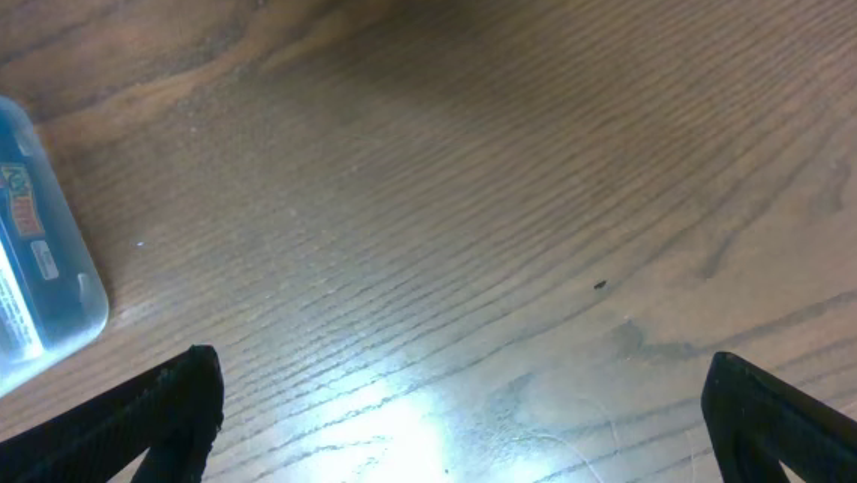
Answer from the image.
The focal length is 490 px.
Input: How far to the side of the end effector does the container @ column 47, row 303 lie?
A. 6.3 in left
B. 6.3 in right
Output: A. 6.3 in left
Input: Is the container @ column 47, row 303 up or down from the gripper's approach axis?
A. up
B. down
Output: B. down
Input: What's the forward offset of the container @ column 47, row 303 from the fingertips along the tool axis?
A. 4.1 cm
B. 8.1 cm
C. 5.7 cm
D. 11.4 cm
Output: B. 8.1 cm
